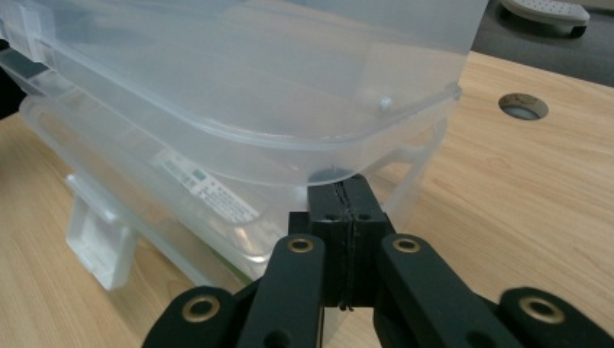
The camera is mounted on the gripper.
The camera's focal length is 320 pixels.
Query: Is the spot at (423, 208) set back farther from the camera than the spot at (564, 50)? Answer yes or no.
Result: No.
Query: 40 cm — is the spot at (155, 260) closer than that to the camera? Answer yes or no.
Result: Yes.
Query: From the camera's point of view, which is nearer: the spot at (45, 292) or the spot at (591, 316)? Reply in plain English.
Result: That would be the spot at (591, 316).
Query: Need depth of the spot at (354, 212) from the camera. [cm] Reply in plain English.
Result: The spot at (354, 212) sits about 8.4 cm away.
Query: quick q: the spot at (569, 25) under 200 cm from the cam? Answer yes or no.
Result: Yes.
Query: Estimate the true distance between the spot at (564, 50) and the spot at (45, 292). [cm] Reply in plain English.
Result: It's about 186.2 cm.
Query: If you measured straight from the spot at (423, 208) to the spot at (354, 212) with a ruler, what would you get? [cm] Reply in plain English.
Result: It comes to 21.7 cm.
